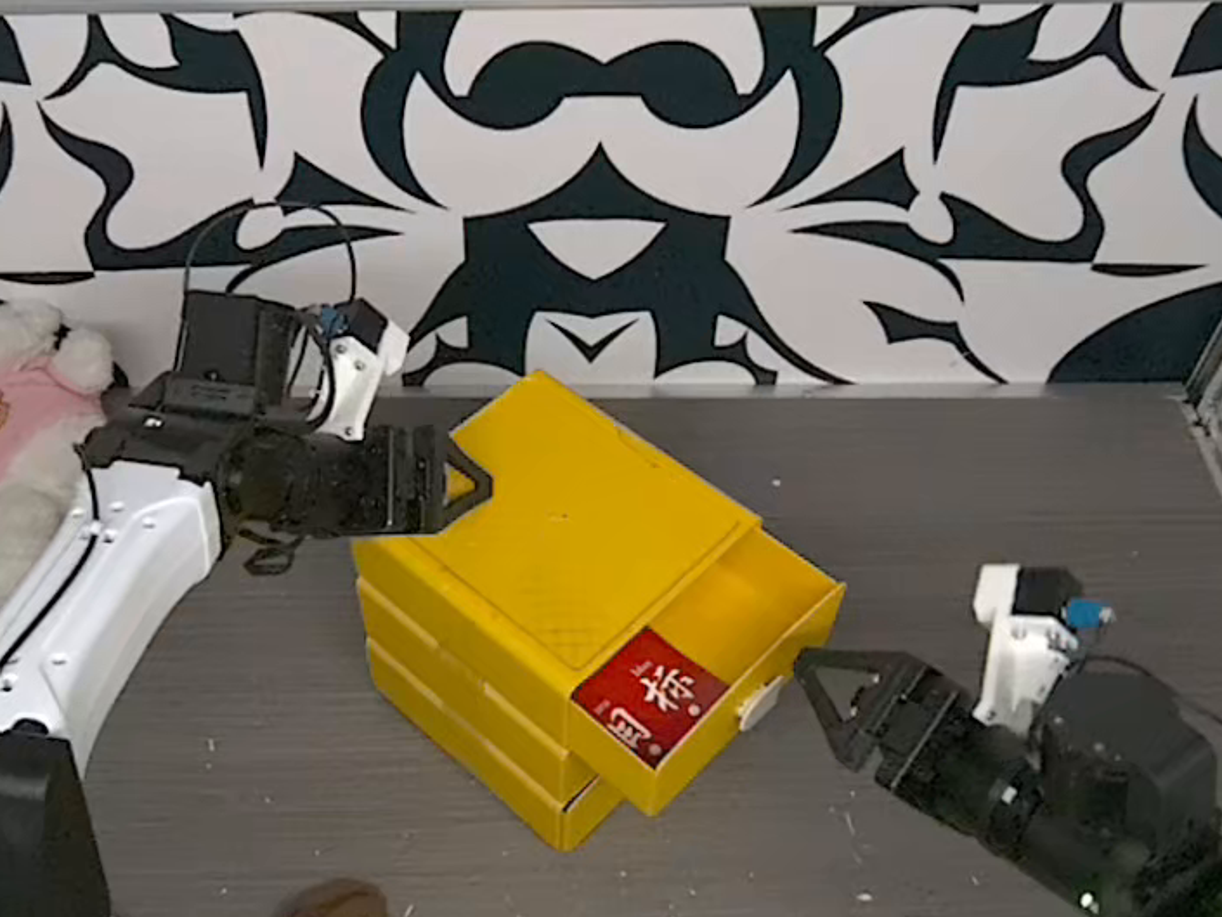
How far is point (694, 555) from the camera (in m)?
0.84
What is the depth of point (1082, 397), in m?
1.25
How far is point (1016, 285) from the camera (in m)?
1.19
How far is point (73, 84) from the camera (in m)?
1.02
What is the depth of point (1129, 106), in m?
1.05
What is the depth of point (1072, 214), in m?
1.13
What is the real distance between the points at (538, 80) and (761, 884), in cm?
63.1
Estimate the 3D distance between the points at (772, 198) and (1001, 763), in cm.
61.2
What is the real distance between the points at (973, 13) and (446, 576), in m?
0.59
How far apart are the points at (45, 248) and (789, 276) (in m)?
0.65
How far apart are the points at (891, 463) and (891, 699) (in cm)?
59.3
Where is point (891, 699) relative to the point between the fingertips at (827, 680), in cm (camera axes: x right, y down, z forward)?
1.2, -0.1, -9.5
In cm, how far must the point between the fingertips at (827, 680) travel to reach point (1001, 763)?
13.1
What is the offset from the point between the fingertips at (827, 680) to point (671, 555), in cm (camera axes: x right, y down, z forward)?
-8.3, -7.1, 7.1
